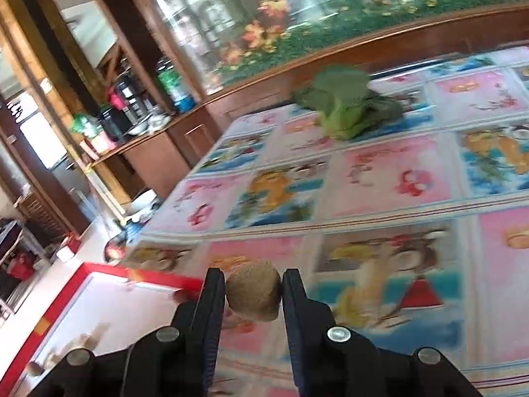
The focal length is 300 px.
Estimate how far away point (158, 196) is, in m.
1.89
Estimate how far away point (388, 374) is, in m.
0.06
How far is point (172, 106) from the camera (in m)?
1.55
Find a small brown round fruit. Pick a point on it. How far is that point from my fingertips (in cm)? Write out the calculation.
Where the fingertips would meet: at (255, 282), depth ≈ 12.9 cm
Small brown round fruit: at (254, 297), depth ≈ 11.4 cm
Forward = object depth - fingertip depth = 11.4 - 12.9 = -1.5 cm
Right of the fingertips ≈ 0.0 cm
Down from the fingertips ≈ 0.2 cm
Straight-line distance = sqrt(forward^2 + right^2 + down^2) = sqrt((-1.5)^2 + 0.0^2 + 0.2^2) = 1.5 cm
